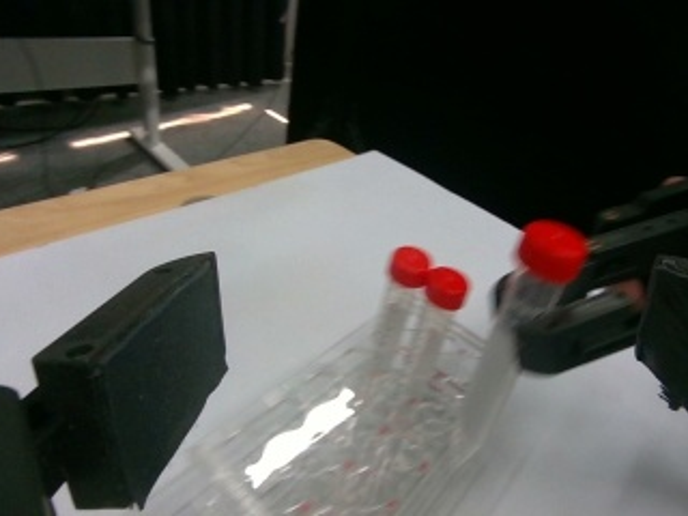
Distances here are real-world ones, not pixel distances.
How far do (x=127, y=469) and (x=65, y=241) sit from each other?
14.92 inches

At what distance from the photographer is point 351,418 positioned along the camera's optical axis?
21.7 cm

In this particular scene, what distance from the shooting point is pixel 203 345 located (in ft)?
0.297

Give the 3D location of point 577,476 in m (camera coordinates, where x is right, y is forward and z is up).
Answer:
(0.148, 0.282, -0.138)

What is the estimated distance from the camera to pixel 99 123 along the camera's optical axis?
75.28 inches

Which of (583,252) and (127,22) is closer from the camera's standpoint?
(583,252)

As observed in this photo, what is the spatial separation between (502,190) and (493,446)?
3.109 ft

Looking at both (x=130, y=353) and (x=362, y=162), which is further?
(x=362, y=162)

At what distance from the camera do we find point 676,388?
77 mm

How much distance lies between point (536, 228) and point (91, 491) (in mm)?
134

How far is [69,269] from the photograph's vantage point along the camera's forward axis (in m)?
0.370

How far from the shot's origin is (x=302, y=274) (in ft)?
1.328

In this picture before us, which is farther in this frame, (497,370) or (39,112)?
(39,112)

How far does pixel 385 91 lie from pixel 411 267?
4.267ft

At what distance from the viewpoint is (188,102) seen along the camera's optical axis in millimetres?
2228

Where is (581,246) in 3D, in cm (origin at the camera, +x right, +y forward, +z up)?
(7.7, 14.4, 0.4)

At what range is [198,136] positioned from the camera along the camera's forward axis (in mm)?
1974

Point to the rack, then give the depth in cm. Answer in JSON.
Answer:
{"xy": [362, 428], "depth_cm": 21.3}
